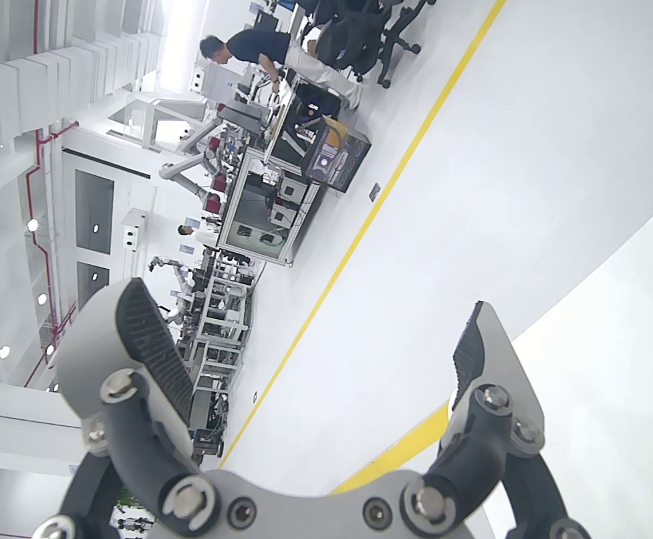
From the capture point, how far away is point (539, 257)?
1.111 metres

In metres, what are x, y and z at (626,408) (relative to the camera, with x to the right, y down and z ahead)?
(0.311, 0.143, 0.311)

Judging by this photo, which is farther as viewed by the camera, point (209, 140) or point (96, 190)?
point (96, 190)

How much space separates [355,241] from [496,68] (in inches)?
51.25

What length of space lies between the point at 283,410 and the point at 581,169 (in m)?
2.698

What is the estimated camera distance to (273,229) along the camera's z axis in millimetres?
3666

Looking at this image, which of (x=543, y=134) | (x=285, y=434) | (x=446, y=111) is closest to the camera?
(x=543, y=134)

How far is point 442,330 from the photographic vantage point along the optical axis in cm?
142.1

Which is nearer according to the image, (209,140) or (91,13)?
(209,140)

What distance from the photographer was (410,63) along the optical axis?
7.935 feet

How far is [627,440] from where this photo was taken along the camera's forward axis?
0.300m

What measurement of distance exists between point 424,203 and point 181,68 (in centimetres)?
909.7

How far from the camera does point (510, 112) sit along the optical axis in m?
1.410

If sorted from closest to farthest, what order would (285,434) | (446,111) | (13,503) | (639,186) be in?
(639,186)
(446,111)
(285,434)
(13,503)

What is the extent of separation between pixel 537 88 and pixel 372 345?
1430 millimetres

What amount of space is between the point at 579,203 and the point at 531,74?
68.3cm

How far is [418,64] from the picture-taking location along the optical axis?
90.56 inches

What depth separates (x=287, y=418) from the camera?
2704mm

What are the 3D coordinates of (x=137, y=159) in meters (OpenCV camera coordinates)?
(-4.626, -2.699, 7.697)

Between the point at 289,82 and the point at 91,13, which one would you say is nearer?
the point at 289,82

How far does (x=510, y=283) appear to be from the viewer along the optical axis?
1.183 m

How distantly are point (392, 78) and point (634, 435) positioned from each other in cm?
290.7

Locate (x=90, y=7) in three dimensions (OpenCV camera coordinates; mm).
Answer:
(-4578, -5124, 5895)
